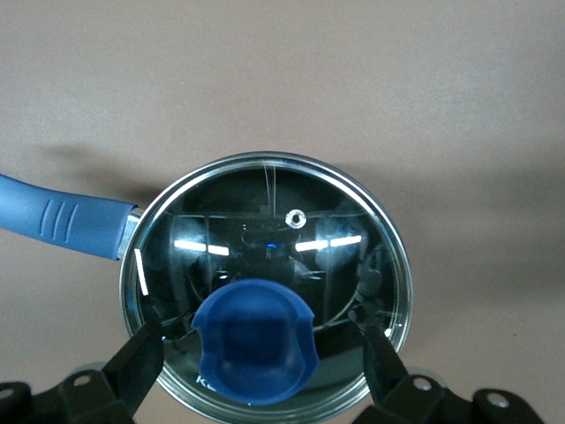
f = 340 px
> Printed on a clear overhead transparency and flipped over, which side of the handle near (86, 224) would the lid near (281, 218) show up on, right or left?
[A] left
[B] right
A
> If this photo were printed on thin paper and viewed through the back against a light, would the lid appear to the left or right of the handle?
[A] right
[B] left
B
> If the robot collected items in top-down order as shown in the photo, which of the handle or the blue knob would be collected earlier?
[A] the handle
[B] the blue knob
A
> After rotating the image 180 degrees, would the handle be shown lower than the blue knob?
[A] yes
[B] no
A
